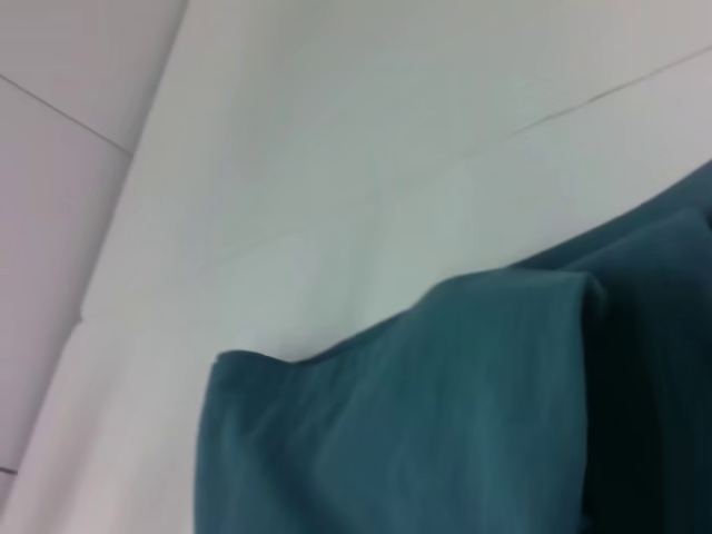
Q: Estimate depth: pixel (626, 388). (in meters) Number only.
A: 0.226
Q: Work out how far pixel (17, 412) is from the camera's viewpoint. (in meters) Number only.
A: 0.669
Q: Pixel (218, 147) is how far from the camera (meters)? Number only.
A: 0.631
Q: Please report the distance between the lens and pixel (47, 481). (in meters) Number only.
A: 0.589
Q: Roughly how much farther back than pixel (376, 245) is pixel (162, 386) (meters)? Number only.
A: 0.115
